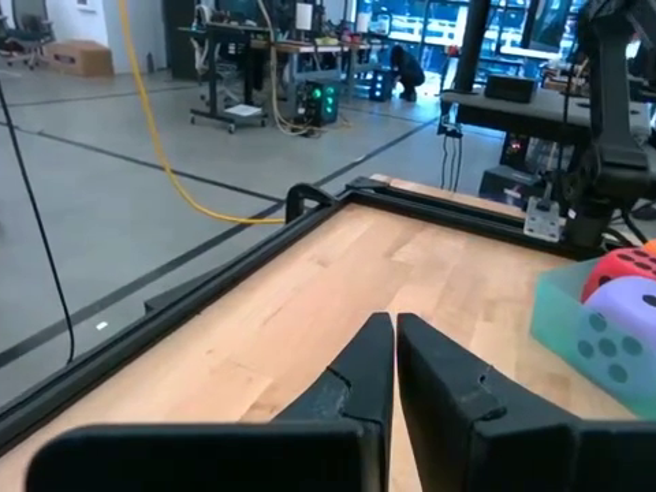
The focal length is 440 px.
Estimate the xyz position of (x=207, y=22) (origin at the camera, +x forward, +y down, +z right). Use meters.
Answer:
(4.127, -2.052, -1.107)

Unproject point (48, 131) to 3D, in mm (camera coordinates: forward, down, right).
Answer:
(3706, -927, -2268)

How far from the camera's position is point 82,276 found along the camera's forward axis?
1.91 m

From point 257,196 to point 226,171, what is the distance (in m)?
0.50

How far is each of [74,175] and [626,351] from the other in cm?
321.4

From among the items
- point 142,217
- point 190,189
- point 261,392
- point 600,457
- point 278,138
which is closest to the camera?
point 600,457

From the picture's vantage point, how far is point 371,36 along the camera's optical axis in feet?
16.36

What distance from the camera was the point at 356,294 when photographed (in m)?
0.49

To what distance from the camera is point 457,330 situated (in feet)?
1.47

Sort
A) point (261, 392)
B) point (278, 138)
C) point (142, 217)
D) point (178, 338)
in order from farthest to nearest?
point (278, 138) → point (142, 217) → point (178, 338) → point (261, 392)

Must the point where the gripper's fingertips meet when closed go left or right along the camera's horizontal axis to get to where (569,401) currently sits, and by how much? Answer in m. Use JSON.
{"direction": "right", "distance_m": 0.192}

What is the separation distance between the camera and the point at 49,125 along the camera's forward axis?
12.692ft

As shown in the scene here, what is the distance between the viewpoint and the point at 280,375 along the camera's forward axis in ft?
1.22

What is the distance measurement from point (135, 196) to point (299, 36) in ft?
9.19

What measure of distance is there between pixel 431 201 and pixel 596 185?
0.25 meters

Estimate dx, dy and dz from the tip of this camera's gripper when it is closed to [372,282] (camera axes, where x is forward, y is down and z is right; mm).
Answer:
(411, 23, 37)

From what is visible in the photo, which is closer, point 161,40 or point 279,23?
point 279,23

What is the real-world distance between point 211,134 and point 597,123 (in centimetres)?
390.9

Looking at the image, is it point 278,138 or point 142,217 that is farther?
point 278,138

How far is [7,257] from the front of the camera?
2.01 metres

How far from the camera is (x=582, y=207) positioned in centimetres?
61.5

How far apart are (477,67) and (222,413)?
3.386ft

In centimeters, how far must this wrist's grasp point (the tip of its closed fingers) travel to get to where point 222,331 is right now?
33.1

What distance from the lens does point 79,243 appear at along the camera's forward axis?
7.064 ft

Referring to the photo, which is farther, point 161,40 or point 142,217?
point 161,40

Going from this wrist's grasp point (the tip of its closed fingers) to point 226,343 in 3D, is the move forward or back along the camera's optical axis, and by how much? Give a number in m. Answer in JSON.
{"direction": "forward", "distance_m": 0.292}

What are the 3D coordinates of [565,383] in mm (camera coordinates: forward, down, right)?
(386, 125, 215)
